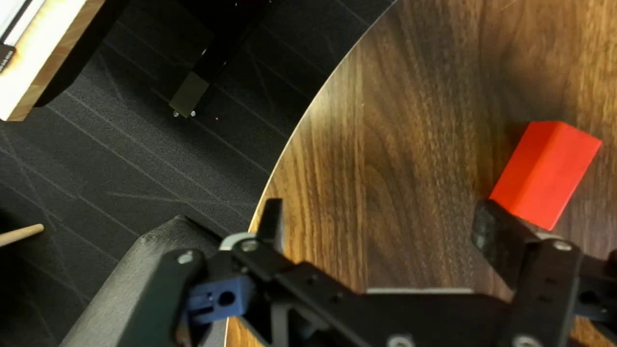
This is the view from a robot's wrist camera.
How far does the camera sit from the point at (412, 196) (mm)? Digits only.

239

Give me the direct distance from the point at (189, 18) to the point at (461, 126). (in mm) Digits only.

1188

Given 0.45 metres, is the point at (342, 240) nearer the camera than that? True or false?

true

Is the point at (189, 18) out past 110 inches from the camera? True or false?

false

